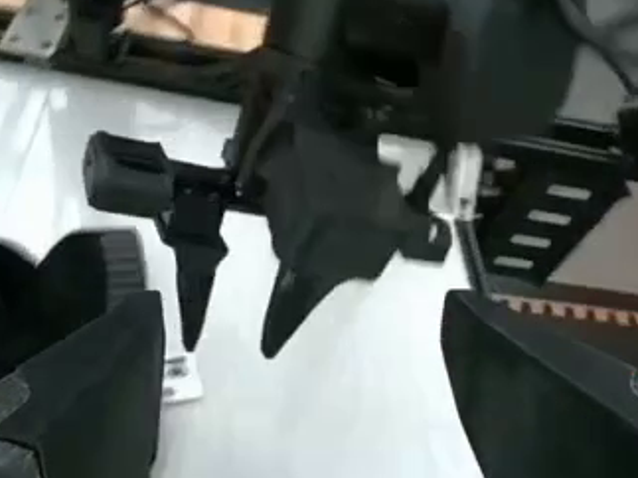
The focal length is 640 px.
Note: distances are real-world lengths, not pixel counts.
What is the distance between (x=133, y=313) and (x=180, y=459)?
340 millimetres

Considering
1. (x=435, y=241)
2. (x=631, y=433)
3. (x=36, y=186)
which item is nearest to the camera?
(x=631, y=433)

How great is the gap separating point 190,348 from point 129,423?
26.6 centimetres

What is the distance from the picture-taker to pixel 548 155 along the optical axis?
0.712 m

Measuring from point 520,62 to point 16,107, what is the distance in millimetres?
477

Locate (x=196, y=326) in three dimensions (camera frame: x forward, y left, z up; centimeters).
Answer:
(33.2, 6.5, -4.6)

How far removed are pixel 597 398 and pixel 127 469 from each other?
5.7 cm

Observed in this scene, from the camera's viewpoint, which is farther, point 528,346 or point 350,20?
point 350,20

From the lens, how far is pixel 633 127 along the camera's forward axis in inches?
29.57

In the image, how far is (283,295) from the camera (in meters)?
0.336

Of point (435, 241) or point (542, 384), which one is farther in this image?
point (435, 241)

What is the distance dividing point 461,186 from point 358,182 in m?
0.384

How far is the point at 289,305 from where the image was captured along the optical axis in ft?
1.101

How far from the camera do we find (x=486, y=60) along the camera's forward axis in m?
0.234

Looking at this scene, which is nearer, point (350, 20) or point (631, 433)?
point (631, 433)

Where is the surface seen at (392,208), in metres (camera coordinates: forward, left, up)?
(0.267, -0.029, 0.013)

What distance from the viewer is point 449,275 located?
57.6cm

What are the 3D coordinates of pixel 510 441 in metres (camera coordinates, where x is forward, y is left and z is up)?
(0.089, -0.025, -0.027)

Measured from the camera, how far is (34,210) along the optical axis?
491 millimetres

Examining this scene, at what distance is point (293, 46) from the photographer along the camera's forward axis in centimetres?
27.3

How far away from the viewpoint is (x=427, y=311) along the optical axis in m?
0.541

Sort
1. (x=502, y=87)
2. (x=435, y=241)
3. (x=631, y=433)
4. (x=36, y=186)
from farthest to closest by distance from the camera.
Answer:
(x=36, y=186), (x=435, y=241), (x=502, y=87), (x=631, y=433)

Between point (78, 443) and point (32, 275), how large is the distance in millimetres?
402
